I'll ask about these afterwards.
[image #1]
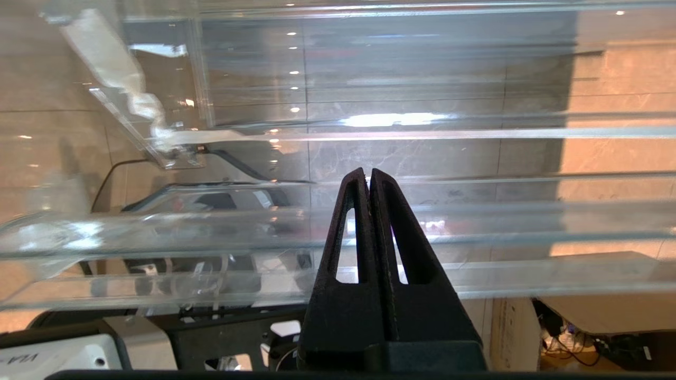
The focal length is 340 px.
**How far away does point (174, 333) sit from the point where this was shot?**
About 0.416m

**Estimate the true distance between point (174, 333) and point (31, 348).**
About 0.169m

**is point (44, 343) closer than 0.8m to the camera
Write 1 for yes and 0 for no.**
1

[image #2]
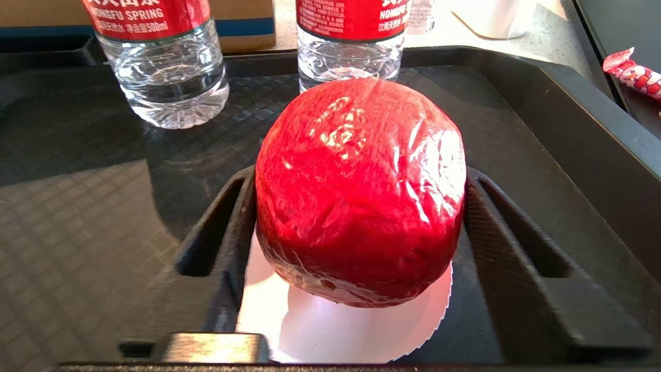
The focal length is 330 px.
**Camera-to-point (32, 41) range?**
About 0.267m

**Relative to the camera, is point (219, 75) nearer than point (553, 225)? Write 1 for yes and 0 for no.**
0

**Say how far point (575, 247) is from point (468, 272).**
About 0.066m

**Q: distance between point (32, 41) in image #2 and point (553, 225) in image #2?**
About 0.400m

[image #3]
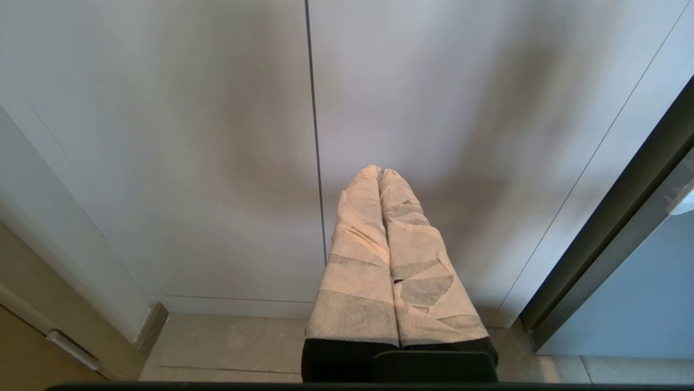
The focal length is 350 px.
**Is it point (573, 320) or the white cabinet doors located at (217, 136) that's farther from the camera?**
Point (573, 320)

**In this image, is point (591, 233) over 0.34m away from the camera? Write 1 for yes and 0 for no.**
1

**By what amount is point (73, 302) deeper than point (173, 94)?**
About 0.190m

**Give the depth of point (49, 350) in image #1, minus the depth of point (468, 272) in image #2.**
0.230m

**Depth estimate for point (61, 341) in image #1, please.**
About 0.417m

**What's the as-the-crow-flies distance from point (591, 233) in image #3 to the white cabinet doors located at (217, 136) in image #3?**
About 0.743m

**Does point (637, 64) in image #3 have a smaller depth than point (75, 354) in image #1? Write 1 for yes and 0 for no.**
0

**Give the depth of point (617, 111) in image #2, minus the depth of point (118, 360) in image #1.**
-0.209m

